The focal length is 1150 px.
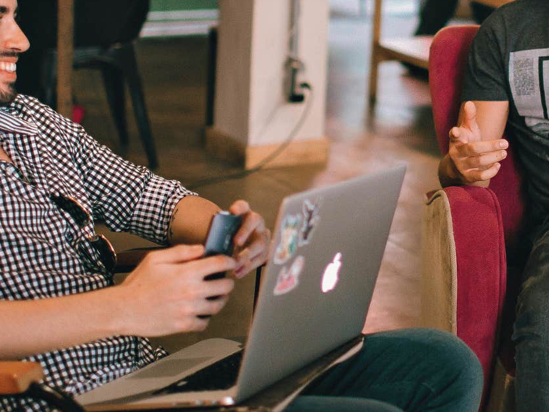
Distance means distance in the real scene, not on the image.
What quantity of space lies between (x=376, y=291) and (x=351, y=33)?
437 centimetres

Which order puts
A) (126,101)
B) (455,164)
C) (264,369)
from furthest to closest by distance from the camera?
(126,101), (455,164), (264,369)

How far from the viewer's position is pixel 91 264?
1.82 metres

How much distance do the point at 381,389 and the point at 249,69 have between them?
270cm

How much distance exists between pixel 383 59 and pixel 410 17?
8.43 ft

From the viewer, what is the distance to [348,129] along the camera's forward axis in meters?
5.07

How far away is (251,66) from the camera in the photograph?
14.1ft

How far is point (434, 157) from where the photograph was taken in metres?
4.65

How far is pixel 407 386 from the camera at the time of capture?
1.73 metres

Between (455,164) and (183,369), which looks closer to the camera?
(183,369)

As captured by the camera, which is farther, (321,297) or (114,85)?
(114,85)

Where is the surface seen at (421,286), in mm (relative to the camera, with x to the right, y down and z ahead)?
(307, 169, 2410)

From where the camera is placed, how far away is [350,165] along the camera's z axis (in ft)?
14.8

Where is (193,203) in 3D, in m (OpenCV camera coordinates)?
(-0.13, -0.01, 1.93)

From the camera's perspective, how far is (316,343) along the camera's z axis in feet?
5.38

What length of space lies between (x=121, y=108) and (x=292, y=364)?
9.88 ft

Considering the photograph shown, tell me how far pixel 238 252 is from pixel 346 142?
3.13m

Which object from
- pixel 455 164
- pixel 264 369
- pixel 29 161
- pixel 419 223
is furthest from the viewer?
pixel 419 223

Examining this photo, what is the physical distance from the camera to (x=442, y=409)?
1706 mm

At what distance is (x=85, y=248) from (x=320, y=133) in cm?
280

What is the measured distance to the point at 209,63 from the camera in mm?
4698

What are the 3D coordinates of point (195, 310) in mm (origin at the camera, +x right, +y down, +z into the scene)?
(-104, 140, 1566)
